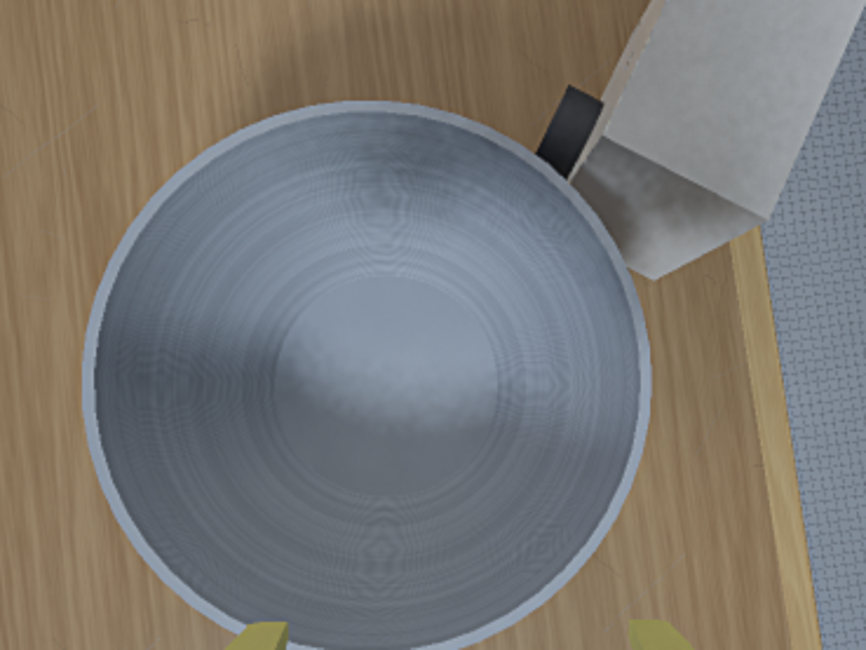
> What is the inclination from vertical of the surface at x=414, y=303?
90 deg
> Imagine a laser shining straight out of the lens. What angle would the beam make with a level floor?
82 deg
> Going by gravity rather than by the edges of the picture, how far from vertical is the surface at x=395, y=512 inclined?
40 deg
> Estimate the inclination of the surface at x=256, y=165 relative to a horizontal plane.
81 deg
